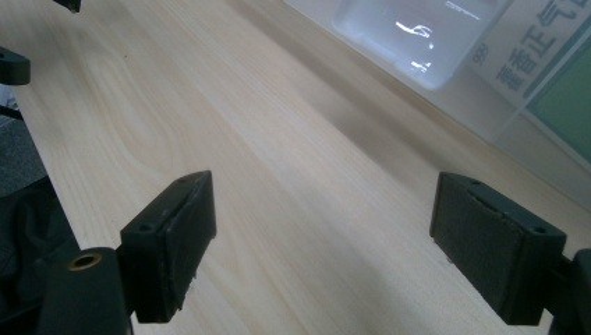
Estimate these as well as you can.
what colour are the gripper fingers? They're black.
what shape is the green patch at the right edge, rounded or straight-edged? The part of it in view is straight-edged.
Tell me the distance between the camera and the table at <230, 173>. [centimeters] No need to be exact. 18 cm
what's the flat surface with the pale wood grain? It's a tabletop.
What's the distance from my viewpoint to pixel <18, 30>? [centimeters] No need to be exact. 26 cm
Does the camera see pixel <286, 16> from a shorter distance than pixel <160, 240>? No
